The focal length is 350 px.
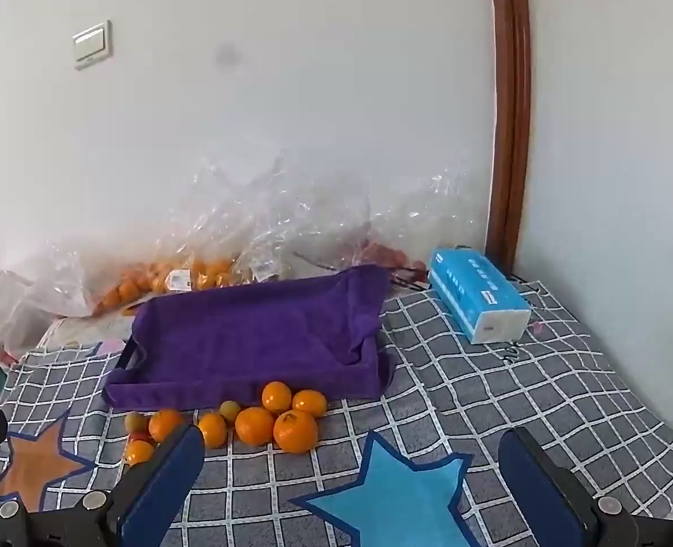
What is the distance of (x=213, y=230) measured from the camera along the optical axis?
1.958ft

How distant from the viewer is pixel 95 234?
0.617 metres

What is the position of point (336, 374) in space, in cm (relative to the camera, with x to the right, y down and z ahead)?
(0.0, 10.5, 35.7)

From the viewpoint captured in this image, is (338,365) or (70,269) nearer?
(338,365)

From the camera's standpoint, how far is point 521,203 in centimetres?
64.8

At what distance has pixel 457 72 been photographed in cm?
57.8

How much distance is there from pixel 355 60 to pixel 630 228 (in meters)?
0.526

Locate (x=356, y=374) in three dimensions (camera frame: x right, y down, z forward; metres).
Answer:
(0.021, 0.106, 0.358)

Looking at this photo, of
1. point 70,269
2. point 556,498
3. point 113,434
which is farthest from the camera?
point 70,269

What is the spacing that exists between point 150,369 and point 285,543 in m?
0.297

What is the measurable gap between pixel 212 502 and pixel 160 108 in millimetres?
626

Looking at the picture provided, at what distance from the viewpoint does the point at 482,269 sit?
47.0cm

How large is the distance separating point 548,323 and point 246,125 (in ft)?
1.979

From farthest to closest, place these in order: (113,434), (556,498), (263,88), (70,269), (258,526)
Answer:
(263,88), (70,269), (113,434), (258,526), (556,498)

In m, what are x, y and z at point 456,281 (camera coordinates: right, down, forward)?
(0.160, 0.008, 0.452)

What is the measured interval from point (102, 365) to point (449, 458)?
480 mm

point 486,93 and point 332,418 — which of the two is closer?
point 332,418

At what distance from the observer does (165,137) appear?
1.862 feet

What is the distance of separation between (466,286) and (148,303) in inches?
18.57

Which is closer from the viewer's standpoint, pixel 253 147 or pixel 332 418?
pixel 332 418

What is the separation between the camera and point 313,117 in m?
0.595

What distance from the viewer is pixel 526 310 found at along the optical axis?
40.5 centimetres

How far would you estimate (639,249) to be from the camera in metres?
0.358
